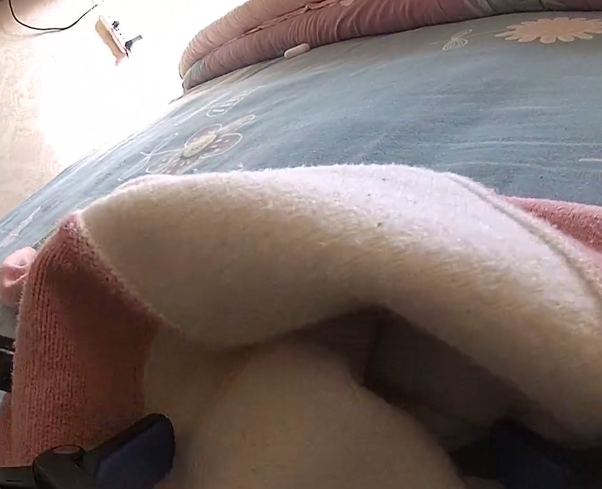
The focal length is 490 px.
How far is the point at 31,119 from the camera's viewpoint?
1.57m

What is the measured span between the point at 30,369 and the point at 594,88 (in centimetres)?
40.4

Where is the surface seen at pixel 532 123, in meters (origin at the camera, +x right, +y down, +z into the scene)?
(0.162, -0.091, 0.316)

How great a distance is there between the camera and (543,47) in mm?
455

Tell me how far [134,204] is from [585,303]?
0.301 feet

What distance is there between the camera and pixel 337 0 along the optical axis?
90.7cm

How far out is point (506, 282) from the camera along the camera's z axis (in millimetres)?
81

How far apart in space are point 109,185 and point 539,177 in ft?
1.95

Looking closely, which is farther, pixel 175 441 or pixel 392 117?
pixel 392 117

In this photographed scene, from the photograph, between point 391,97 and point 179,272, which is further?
point 391,97

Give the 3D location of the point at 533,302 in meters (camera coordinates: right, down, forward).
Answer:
(0.040, 0.009, 0.078)

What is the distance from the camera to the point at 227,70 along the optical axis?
4.062 ft

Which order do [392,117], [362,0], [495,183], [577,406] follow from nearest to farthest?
[577,406] < [495,183] < [392,117] < [362,0]

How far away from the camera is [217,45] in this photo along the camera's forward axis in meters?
1.29

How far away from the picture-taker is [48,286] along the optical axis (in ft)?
0.34

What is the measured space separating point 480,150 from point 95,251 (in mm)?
274

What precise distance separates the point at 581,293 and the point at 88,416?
0.359ft

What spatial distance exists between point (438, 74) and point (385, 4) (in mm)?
422

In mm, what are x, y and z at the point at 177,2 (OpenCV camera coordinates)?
(-538, -1046, 1890)

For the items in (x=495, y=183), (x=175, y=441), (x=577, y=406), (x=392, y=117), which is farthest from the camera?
(x=392, y=117)

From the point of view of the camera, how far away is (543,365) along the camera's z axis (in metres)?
0.07

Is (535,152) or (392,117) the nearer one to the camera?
(535,152)

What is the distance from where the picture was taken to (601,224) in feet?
0.53
